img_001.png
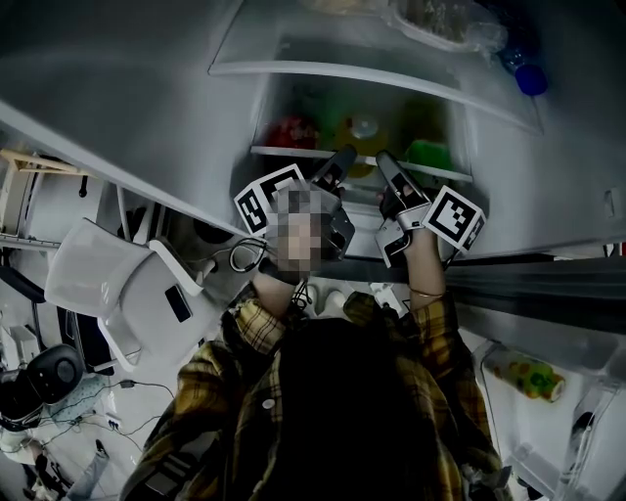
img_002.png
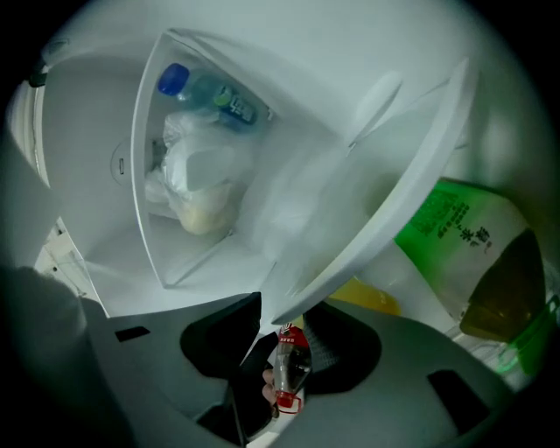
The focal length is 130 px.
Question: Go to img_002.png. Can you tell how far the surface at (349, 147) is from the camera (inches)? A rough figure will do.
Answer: 9

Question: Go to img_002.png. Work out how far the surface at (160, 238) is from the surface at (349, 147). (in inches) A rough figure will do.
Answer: 22

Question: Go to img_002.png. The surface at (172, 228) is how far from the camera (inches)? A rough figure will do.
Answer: 14

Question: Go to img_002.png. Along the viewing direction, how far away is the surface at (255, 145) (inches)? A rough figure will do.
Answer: 12

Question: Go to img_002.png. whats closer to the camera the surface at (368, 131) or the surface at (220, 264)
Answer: surface at (368, 131)

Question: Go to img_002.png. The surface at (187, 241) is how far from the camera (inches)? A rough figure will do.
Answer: 14

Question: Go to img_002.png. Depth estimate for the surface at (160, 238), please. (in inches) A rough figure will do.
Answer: 12

